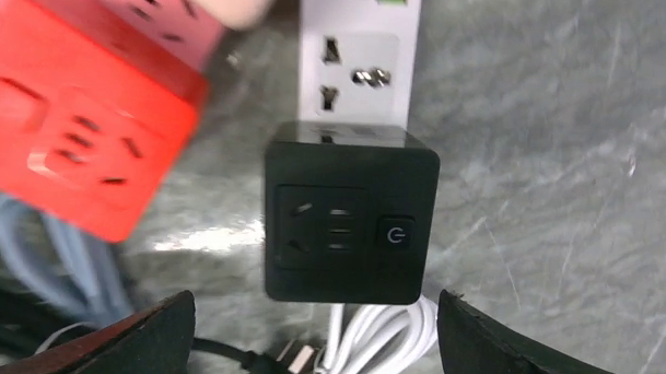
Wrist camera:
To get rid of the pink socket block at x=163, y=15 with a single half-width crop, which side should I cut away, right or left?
left
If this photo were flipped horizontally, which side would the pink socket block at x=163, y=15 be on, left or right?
right
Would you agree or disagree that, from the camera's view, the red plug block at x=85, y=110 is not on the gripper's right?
agree
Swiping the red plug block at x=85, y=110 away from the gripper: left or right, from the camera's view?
left
